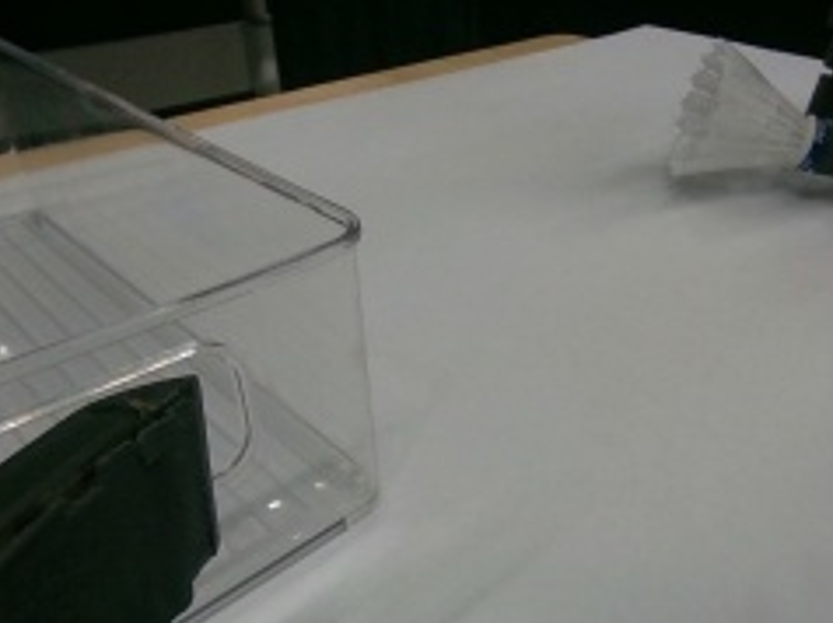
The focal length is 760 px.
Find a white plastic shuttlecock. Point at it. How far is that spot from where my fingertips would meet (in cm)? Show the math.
Where the fingertips would meet: pixel (579, 432), depth ~ 11.4 cm
White plastic shuttlecock: pixel (743, 127), depth ~ 35.2 cm
Forward = object depth - fingertip depth = 35.2 - 11.4 = 23.8 cm
Right of the fingertips ~ 9.7 cm
Down from the fingertips ~ -12.6 cm
Straight-line distance = sqrt(forward**2 + right**2 + down**2) = sqrt(23.8**2 + 9.7**2 + (-12.6)**2) = 28.6 cm
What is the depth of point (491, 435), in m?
0.224
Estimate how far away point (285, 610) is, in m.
0.173
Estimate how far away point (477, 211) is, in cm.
35.3
